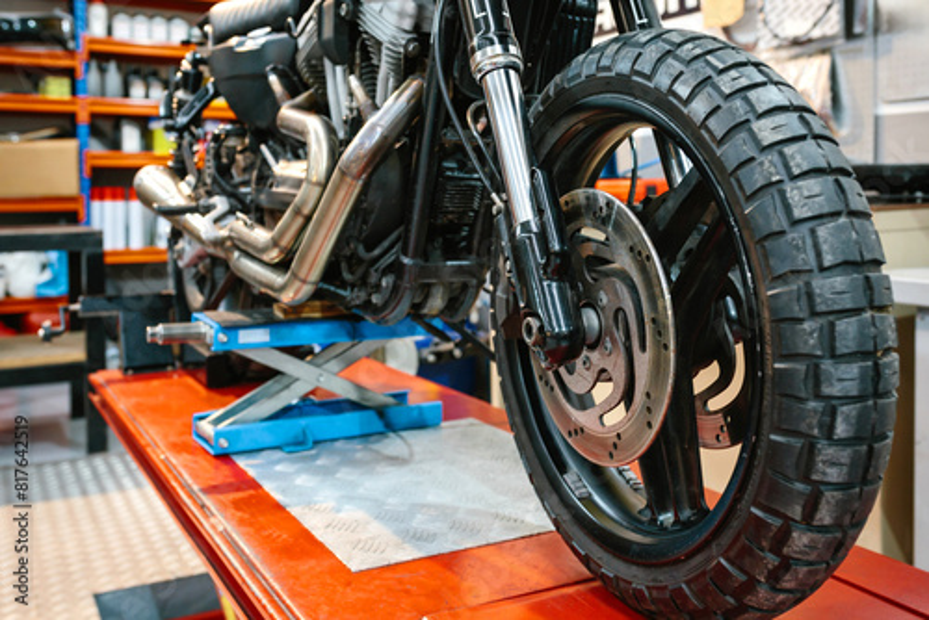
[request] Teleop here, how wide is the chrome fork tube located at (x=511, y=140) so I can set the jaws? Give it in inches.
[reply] 1.4in or so.
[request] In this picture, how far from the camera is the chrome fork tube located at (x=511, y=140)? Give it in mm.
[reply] Its depth is about 1470mm.
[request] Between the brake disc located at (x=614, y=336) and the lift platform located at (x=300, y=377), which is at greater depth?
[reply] That would be the lift platform.
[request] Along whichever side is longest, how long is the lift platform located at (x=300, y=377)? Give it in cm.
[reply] around 48.5cm
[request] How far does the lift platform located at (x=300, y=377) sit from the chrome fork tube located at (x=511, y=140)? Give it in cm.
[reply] Around 82.8cm.
